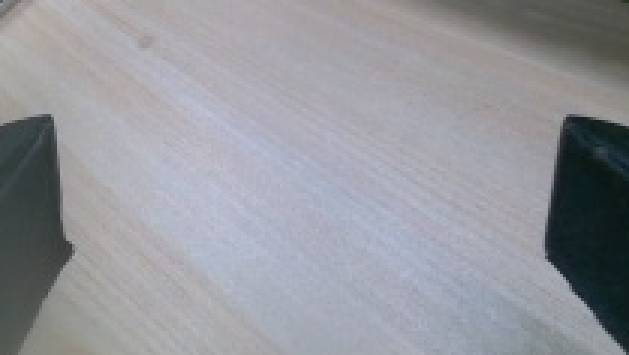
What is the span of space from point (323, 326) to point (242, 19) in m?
0.102

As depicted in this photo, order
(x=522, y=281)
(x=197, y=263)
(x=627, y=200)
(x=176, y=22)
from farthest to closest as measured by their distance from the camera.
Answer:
(x=176, y=22)
(x=197, y=263)
(x=522, y=281)
(x=627, y=200)

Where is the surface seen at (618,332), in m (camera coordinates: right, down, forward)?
(0.038, 0.019, 0.089)

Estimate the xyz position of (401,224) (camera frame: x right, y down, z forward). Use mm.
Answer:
(19, 10, 154)

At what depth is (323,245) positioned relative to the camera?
0.512 feet

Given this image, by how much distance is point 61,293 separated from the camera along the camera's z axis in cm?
16.7

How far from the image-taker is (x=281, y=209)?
0.164 m

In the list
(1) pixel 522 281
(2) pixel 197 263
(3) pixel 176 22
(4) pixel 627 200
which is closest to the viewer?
(4) pixel 627 200

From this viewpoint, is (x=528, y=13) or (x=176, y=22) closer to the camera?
(x=528, y=13)

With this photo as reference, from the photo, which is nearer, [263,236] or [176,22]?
[263,236]

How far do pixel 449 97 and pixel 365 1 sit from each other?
0.044m

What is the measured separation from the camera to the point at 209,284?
0.158 m

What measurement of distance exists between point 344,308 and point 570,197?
0.064m

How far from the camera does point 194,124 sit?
0.606 feet

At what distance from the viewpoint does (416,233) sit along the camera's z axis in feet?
0.499

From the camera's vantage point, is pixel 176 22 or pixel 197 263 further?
pixel 176 22

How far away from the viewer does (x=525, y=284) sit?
14.1cm

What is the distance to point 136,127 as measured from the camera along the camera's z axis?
7.45 inches

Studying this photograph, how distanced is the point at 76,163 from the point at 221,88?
1.91 inches

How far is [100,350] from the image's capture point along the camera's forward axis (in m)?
0.157

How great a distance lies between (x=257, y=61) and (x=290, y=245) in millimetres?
61

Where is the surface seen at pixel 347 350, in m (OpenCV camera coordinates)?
(0.006, 0.036, 0.143)
